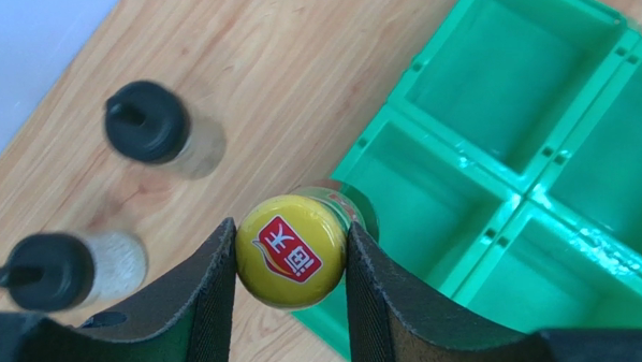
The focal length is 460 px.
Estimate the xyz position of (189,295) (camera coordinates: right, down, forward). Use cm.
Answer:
(-2.5, 2.1, 8.5)

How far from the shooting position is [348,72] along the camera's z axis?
0.438 m

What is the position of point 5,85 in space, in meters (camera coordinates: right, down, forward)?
(-0.300, -0.091, 0.420)

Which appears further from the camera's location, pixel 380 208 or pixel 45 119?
pixel 45 119

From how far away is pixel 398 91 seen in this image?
352 mm

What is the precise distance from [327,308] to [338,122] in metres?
0.167

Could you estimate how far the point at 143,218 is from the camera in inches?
17.43

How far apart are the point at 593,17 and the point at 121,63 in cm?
43.2

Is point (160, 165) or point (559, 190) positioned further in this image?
point (559, 190)

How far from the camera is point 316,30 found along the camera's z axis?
446 millimetres

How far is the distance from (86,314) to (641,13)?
1.893 feet

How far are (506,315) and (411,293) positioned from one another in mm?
349

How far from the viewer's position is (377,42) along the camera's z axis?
438 millimetres

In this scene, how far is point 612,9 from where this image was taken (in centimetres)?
38.1

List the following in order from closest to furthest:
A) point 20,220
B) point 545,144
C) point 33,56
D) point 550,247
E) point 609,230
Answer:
point 545,144, point 550,247, point 609,230, point 33,56, point 20,220

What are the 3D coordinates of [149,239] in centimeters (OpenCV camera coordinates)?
(-16.6, 5.6, 44.0)

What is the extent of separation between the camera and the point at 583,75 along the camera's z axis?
36.5 cm

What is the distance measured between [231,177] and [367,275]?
1.155 feet

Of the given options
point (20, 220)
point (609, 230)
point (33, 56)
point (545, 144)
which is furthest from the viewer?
point (20, 220)

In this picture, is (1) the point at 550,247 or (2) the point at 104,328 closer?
(2) the point at 104,328

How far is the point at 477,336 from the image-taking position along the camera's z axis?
0.225 feet

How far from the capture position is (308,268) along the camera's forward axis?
126 millimetres

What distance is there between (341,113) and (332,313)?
0.589 feet
